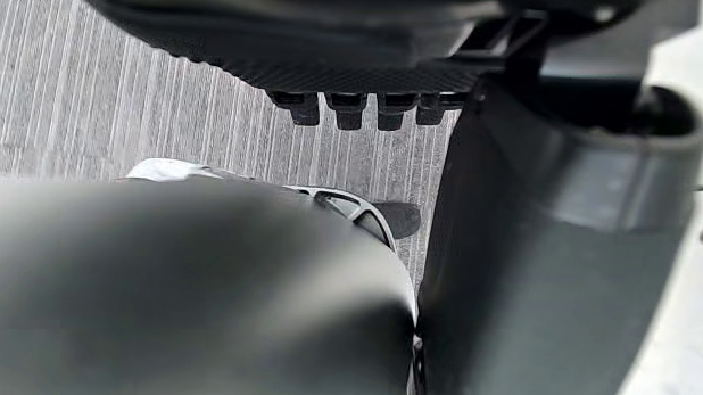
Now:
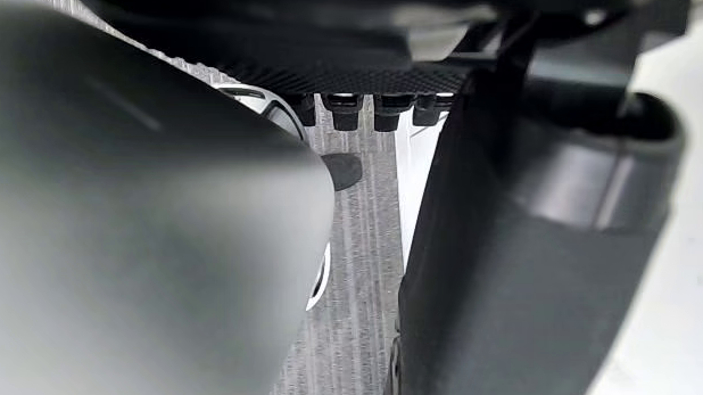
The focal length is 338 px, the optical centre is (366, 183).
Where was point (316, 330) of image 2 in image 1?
hidden
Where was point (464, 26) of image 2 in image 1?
on the gripper
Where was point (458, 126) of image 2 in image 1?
on the gripper
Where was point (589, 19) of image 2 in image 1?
moved
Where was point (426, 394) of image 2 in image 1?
on the gripper
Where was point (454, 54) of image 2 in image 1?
on the gripper
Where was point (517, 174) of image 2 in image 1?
on the gripper
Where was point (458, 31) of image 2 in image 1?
on the gripper
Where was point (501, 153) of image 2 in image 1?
on the gripper
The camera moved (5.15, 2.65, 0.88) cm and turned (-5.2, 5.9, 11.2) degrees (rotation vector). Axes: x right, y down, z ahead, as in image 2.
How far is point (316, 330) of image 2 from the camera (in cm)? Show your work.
Match in image 1: hidden, so can't triangulate
Estimated depth ≈ 62.2 cm
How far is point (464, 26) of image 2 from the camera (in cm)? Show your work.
Match in image 1: it moves with the camera, so can't triangulate
Estimated depth ≈ 5.2 cm
